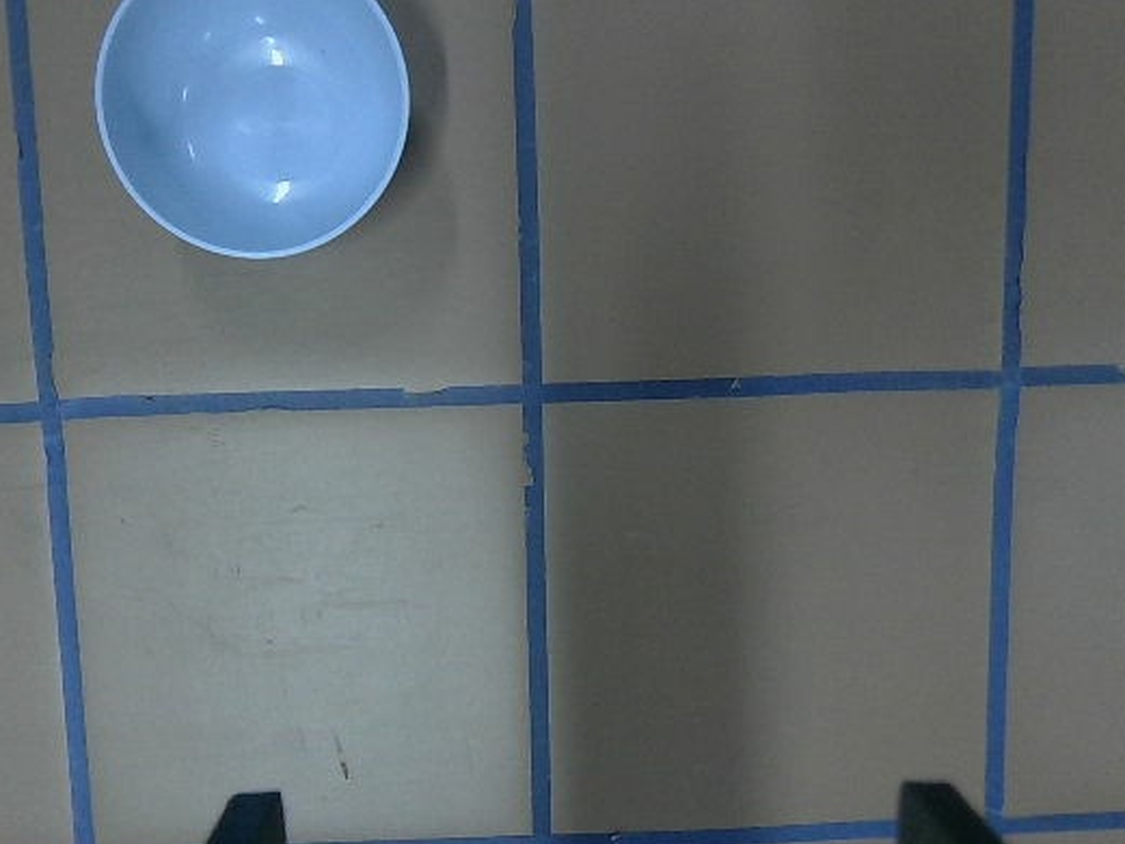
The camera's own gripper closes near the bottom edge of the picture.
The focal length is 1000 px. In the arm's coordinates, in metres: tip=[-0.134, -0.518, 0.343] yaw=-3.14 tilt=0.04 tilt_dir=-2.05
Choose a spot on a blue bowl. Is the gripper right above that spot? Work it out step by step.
Blue bowl: pixel (253, 85)
Spot straight below the gripper: (523, 511)
Offset right in the picture ≈ -0.125 m
Offset up in the picture ≈ 0.209 m
Picture right, in the arm's axes = (cos(yaw), sin(yaw)) = (cos(-3.14), sin(-3.14)) = (-1.000, -0.002)
Picture up, in the arm's axes = (-sin(yaw), cos(yaw)) = (0.002, -1.000)
Move = offset right × picture right + offset up × picture up = -0.125 × (-1.000, -0.002) + 0.209 × (0.002, -1.000) = (0.125, -0.209) m
Target = tip + move = (-0.134, -0.518) + (0.125, -0.209) = (-0.009, -0.727) m
Distance to move = √(0.125² + (-0.209)²) = 0.244 m
Lined up (within 0.02 m)? 0.244 ≥ 0.02, so no
